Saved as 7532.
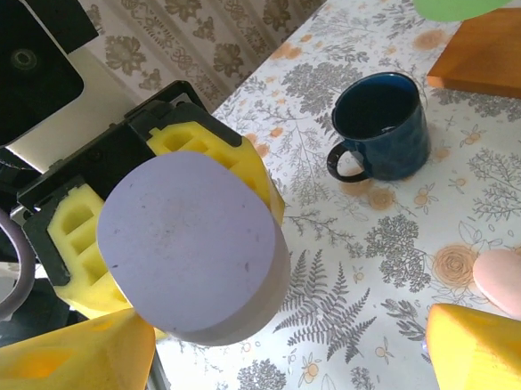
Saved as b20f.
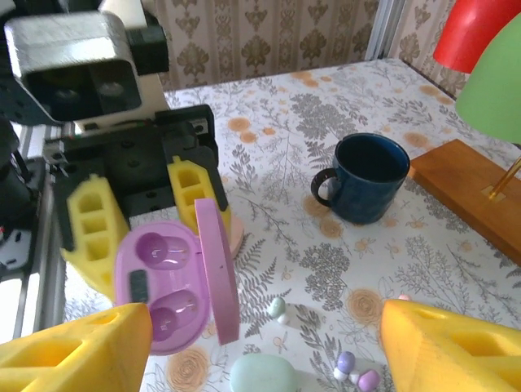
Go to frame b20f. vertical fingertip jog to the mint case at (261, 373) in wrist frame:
18.5 cm down
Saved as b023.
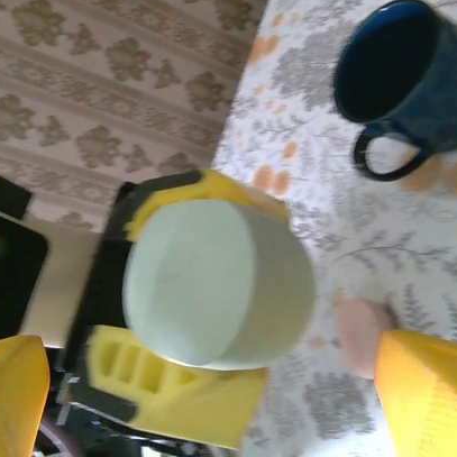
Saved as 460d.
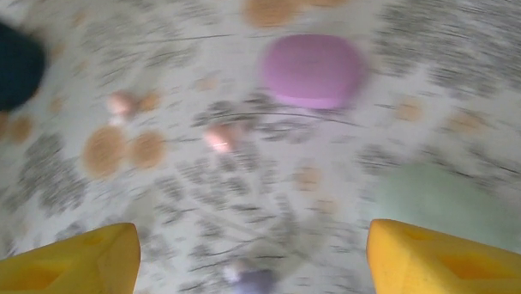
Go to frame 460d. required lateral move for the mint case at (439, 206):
Right
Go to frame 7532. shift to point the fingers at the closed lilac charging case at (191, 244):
2.5 cm to the left and 2.3 cm up
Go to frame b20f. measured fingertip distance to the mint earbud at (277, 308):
24.9 cm
